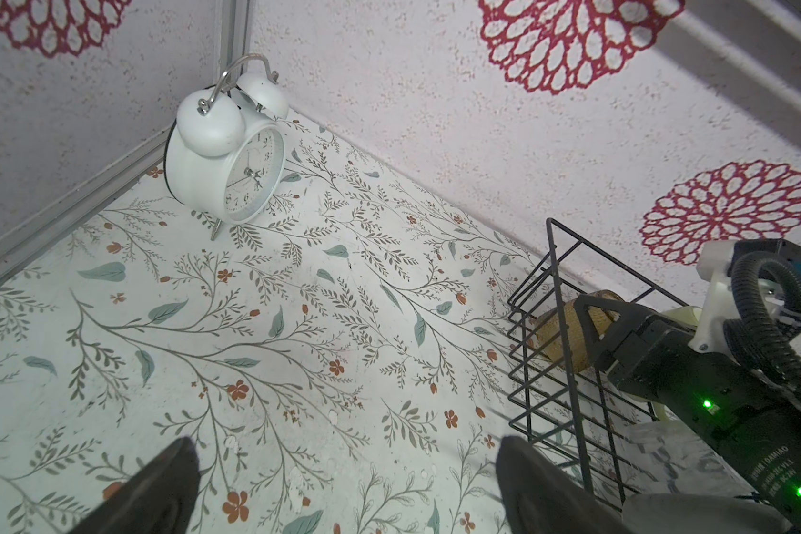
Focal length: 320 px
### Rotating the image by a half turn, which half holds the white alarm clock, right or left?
right

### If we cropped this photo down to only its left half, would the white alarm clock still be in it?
yes

